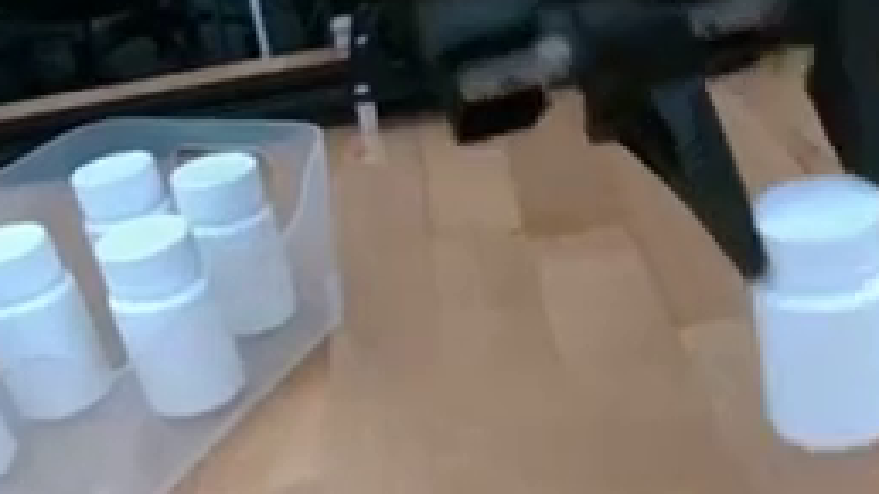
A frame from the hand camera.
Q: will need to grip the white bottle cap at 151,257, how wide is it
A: 0.032 m
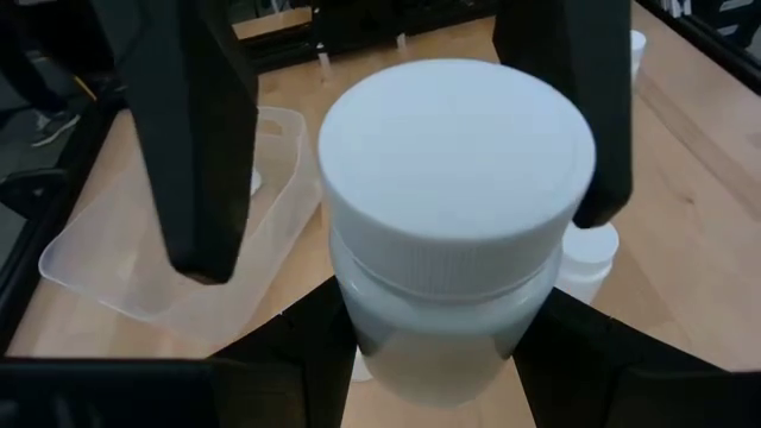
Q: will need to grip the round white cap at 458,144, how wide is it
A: 0.034 m
